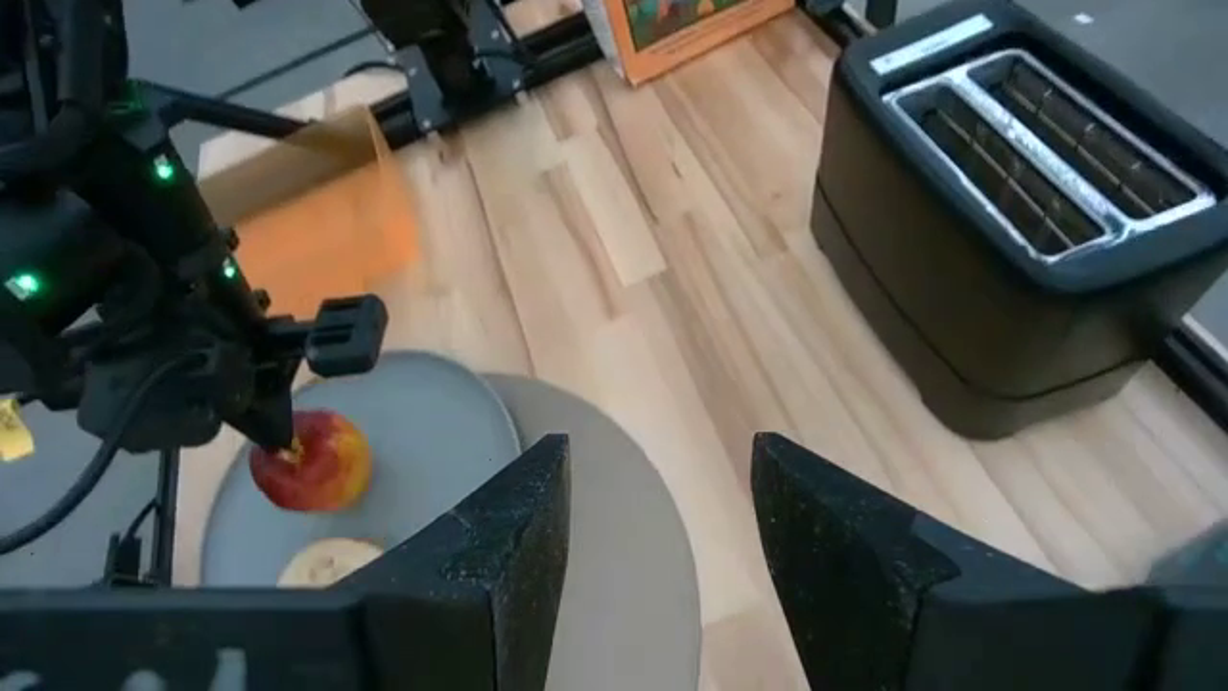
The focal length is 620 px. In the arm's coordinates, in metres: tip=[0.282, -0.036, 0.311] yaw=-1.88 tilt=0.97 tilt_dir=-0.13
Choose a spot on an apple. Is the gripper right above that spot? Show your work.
Apple: pixel (311, 461)
Where the gripper would land: (759, 668)
Offset right in the picture ~ -0.278 m
Offset up in the picture ~ 0.123 m
Picture right, in the arm's axes = (cos(yaw), sin(yaw)) = (cos(-1.88), sin(-1.88)) = (-0.304, -0.953)
Picture up, in the arm's axes = (-sin(yaw), cos(yaw)) = (0.953, -0.304)
Move = offset right * picture right + offset up * picture up = -0.278 * (-0.304, -0.953) + 0.123 * (0.953, -0.304) = (0.202, 0.228) m
Target = tip + move = (0.282, -0.036) + (0.202, 0.228) = (0.484, 0.192) m
Distance to move = sqrt(0.202**2 + 0.228**2) = 0.305 m
Lined up (within 0.02 m)? 0.305 >= 0.02, so no
